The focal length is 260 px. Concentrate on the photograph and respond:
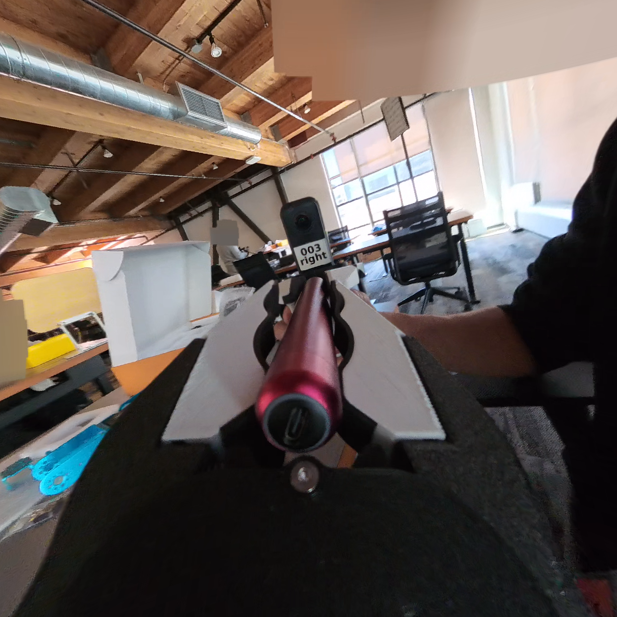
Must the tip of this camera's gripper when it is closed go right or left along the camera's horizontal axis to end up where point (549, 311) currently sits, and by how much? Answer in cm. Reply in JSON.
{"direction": "right", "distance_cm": 26.5}

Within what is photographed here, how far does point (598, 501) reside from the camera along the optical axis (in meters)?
0.255

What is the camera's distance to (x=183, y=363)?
0.271ft

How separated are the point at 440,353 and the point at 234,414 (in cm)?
33.3

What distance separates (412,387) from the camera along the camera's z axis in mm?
75

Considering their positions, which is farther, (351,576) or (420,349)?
(420,349)

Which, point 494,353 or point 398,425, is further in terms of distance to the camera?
point 494,353

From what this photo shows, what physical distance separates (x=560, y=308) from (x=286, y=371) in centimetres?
34.4

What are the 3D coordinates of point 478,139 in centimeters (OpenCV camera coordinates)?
(316.2, -313.2, 480.1)

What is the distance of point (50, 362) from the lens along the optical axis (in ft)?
4.201

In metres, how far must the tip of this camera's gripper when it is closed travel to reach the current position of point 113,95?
3.547

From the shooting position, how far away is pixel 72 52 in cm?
257.8

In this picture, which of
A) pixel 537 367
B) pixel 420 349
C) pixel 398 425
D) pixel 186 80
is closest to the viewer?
pixel 398 425

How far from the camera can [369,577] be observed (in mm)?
40

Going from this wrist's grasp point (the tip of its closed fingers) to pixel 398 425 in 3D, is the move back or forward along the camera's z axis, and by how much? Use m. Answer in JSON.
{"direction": "back", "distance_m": 0.088}

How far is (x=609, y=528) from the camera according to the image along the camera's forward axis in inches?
9.49

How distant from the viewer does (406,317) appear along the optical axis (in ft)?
1.216

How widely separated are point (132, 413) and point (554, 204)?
4.588 m

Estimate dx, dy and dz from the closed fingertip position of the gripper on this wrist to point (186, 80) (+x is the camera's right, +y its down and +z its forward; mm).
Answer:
(-1628, -3033, 3303)

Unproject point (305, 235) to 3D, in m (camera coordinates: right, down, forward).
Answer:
(-0.004, -0.084, 0.296)

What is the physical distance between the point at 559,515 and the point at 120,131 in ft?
14.026

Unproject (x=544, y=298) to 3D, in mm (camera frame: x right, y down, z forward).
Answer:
(262, -11, 287)

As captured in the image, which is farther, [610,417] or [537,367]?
[537,367]

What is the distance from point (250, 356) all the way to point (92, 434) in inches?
14.81

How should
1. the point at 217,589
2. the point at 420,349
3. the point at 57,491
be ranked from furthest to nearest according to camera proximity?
the point at 57,491 > the point at 420,349 > the point at 217,589

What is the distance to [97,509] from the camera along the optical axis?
5.0 centimetres

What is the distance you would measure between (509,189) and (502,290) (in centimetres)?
318.5
